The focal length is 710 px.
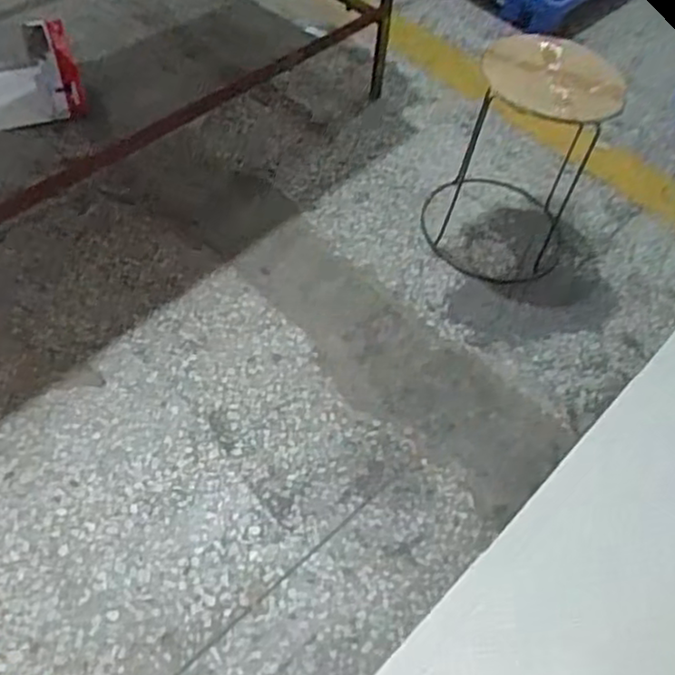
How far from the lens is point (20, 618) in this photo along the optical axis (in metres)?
1.100

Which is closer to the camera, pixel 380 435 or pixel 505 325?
pixel 380 435

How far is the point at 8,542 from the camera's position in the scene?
3.805 ft

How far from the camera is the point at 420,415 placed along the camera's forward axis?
137.8cm

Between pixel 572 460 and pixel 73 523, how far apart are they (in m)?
0.921

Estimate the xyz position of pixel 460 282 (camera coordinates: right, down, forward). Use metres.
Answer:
(0.273, -0.122, 1.571)

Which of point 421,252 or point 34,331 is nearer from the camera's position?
point 34,331

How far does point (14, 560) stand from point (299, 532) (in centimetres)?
46.6

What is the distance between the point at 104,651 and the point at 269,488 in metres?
0.363

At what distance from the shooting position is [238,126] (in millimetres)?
1830

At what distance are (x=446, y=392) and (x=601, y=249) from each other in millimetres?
559

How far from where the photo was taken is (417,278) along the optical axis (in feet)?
5.125

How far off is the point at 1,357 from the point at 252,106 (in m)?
0.905

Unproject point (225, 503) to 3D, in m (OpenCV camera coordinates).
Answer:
(-0.196, 0.289, 1.235)

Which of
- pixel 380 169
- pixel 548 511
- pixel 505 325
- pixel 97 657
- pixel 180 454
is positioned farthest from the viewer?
pixel 380 169

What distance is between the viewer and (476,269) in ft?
5.277

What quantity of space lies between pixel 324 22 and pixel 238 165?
55.3 centimetres

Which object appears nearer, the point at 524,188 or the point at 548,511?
the point at 548,511

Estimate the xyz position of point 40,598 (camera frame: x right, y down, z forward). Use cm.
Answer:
(-47.0, 41.3, 111.9)

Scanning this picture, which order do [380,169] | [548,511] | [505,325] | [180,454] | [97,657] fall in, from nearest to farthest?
[548,511] < [97,657] < [180,454] < [505,325] < [380,169]

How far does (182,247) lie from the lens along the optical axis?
5.386 ft

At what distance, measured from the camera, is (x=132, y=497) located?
122.8 cm

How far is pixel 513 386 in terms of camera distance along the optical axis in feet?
4.676
